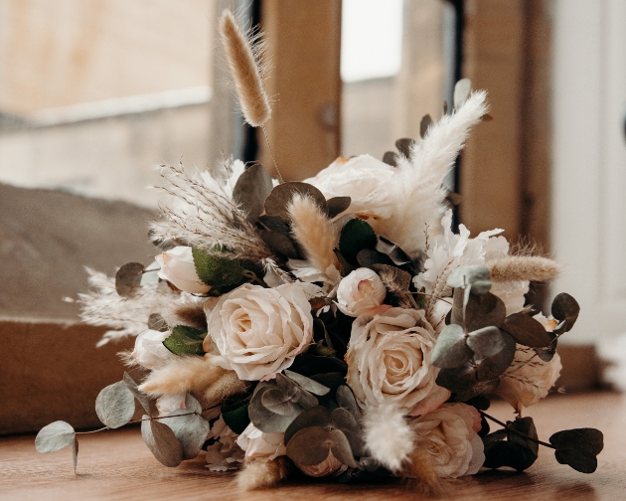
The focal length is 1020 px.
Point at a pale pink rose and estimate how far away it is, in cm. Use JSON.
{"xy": [393, 362], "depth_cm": 63.6}
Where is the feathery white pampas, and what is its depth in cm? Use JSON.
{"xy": [427, 178], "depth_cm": 66.3}
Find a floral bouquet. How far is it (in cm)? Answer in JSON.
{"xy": [330, 317], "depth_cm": 68.4}
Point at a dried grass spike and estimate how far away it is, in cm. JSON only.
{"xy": [245, 70], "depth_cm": 66.8}
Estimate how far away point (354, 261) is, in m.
0.673
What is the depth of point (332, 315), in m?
0.684
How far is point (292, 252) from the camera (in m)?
0.688
